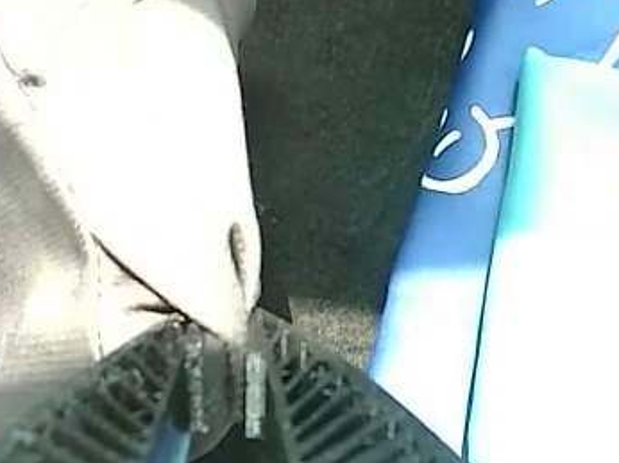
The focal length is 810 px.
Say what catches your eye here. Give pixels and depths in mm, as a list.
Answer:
- dark blue shirt [476,140]: 236 mm

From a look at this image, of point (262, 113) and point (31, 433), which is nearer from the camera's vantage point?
point (31, 433)

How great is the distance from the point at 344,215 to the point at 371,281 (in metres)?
0.02

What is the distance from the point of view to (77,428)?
102mm

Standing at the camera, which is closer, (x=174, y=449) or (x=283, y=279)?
(x=174, y=449)

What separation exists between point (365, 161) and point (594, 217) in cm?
8.4

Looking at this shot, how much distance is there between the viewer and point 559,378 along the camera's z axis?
8.09 inches

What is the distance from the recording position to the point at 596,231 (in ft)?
0.69

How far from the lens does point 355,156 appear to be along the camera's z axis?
0.27 metres

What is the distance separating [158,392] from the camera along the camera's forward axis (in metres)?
0.11

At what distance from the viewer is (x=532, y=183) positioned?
21.5 cm

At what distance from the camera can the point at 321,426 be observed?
0.11 metres

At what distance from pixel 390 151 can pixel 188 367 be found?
0.16m

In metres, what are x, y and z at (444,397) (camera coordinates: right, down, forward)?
(0.036, 0.045, 0.226)

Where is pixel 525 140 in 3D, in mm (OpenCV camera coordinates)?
(57, -24, 220)

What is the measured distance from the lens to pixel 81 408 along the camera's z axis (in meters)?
0.11

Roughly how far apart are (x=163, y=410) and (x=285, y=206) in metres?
0.17

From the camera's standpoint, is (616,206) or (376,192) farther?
(376,192)
